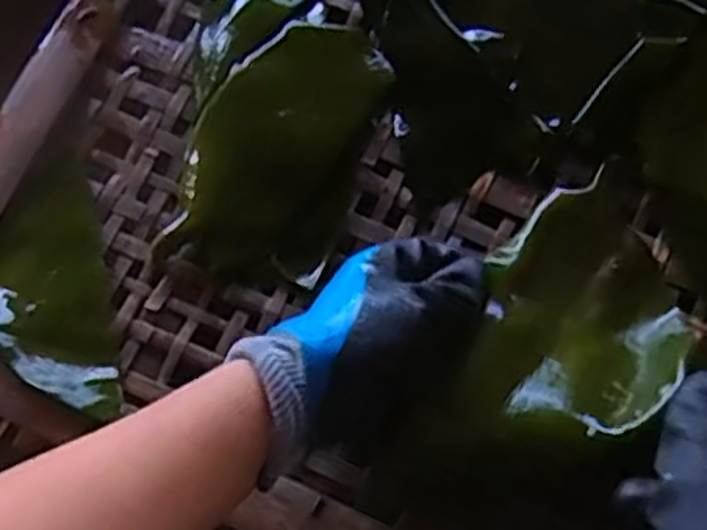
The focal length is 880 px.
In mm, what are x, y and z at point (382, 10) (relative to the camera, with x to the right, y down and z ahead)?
(18, -157, 550)

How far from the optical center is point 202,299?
51.6 cm

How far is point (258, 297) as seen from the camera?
1.684ft

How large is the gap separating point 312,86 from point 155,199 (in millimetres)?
115

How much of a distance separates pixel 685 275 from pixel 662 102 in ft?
0.346

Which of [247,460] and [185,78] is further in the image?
[185,78]

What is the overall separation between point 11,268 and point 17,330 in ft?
0.133

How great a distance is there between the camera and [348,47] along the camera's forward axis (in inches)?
21.18

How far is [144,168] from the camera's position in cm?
54.4

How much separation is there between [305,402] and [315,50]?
23.4 centimetres

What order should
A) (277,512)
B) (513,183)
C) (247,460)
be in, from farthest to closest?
(513,183) → (277,512) → (247,460)

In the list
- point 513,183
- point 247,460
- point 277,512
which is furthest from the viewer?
point 513,183

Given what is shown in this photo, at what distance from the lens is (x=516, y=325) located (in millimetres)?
473

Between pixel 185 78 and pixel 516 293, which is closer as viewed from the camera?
pixel 516 293

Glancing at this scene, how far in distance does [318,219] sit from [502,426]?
15.9 cm

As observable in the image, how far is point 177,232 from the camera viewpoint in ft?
1.717

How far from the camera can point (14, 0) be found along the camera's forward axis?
714 millimetres

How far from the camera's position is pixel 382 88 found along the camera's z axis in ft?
1.760

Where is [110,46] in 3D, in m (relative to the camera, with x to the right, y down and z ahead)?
(-0.152, -0.137, 0.567)

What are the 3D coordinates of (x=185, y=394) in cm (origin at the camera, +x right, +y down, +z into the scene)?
(-7.2, 5.6, 38.0)

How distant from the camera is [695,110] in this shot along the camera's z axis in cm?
52.4

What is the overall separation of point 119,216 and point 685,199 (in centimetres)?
33.8

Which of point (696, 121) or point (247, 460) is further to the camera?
point (696, 121)
